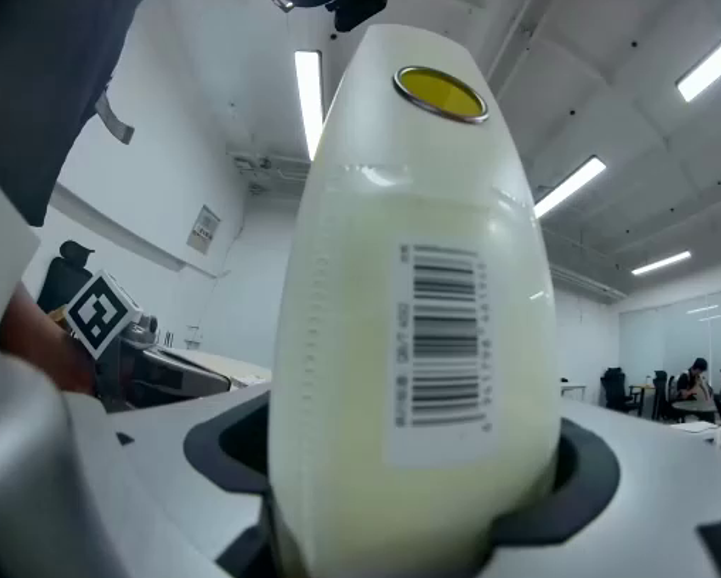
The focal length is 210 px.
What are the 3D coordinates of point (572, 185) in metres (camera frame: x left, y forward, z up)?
(-2.049, 1.352, 1.017)

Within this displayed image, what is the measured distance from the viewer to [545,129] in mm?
1585

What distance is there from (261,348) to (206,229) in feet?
6.17

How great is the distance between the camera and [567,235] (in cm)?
303.1

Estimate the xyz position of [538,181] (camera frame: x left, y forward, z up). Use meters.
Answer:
(-2.622, 2.314, 1.619)

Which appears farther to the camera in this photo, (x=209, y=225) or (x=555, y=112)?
(x=209, y=225)

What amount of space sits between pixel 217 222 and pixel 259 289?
1.19 meters

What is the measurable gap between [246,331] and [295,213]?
6.801 ft

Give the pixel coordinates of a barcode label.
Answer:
(442,335)

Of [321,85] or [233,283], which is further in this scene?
[233,283]

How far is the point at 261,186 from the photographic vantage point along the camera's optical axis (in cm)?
336.7

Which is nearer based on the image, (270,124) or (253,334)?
(270,124)

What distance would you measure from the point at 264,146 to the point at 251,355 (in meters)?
3.02

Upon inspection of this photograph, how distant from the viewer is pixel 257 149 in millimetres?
2545

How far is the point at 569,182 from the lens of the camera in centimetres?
134.7

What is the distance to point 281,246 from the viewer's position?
3407mm

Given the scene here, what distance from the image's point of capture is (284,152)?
8.841ft

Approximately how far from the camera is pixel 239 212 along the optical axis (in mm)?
3310
